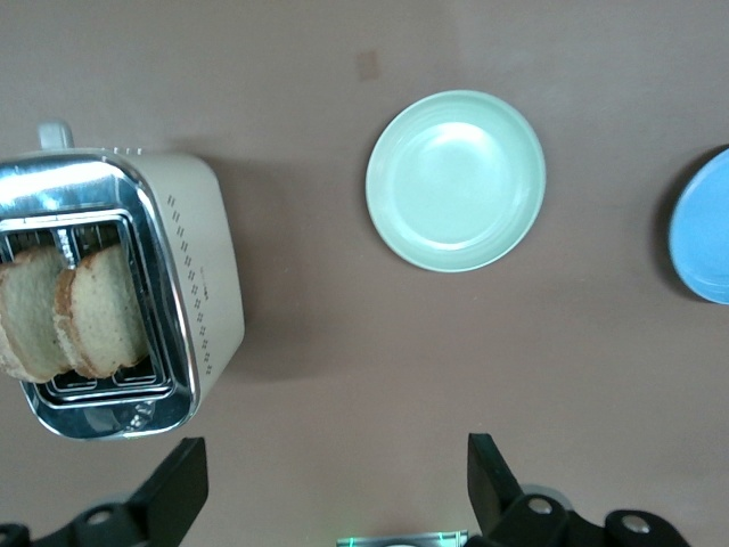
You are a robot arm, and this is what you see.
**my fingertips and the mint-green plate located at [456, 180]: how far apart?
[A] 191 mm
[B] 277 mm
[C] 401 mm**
C

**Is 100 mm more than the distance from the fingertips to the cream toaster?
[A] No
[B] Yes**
A

